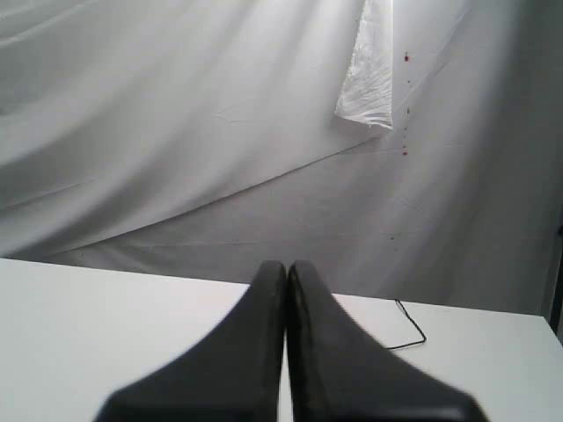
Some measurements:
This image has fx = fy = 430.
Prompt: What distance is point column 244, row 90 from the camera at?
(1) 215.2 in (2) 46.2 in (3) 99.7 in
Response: 2

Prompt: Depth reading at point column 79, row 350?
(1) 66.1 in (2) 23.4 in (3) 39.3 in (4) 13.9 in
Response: 2

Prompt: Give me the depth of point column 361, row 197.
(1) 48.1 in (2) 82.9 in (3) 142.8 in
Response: 1

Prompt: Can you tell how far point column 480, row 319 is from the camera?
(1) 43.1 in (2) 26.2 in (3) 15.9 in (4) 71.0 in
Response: 2

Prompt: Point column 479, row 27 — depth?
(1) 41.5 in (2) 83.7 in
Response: 1

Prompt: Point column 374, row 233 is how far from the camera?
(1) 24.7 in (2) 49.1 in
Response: 2

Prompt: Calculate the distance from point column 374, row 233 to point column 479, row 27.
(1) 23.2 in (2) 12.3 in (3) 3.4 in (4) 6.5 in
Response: 1

